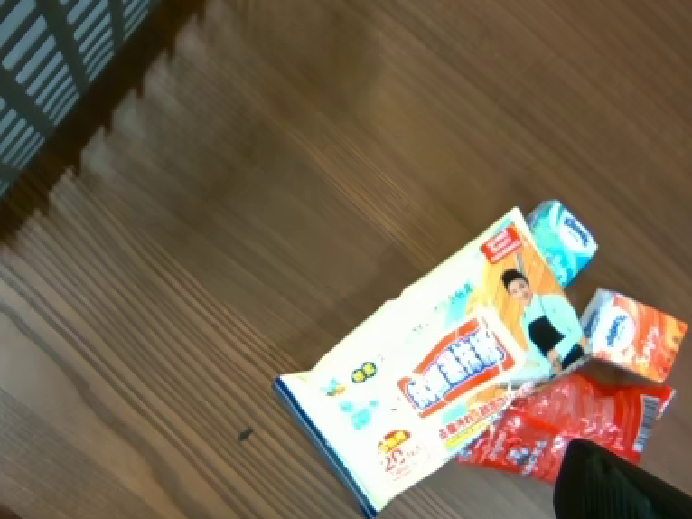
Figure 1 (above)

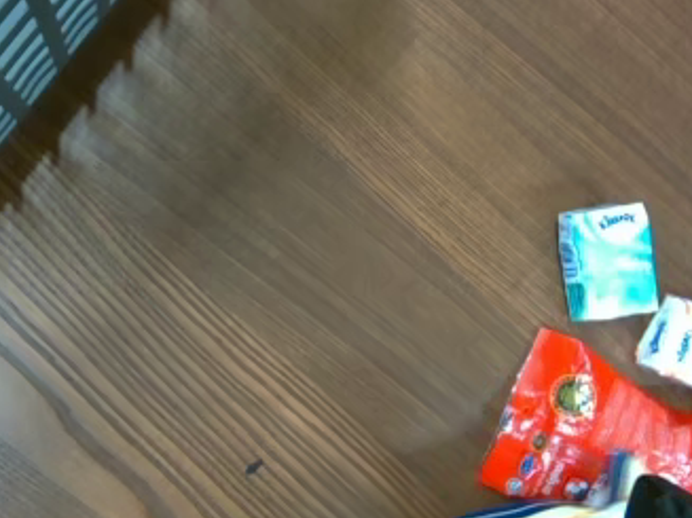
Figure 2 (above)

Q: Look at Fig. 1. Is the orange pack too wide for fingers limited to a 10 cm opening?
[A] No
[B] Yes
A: A
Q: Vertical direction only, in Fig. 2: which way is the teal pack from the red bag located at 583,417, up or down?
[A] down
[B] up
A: B
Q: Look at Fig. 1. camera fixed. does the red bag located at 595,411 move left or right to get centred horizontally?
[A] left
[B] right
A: A
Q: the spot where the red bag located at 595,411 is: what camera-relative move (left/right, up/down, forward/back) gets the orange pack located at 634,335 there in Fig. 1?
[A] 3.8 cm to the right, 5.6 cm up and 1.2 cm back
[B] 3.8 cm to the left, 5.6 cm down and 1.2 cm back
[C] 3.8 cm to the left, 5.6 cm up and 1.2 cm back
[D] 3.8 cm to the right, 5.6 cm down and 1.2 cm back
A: B
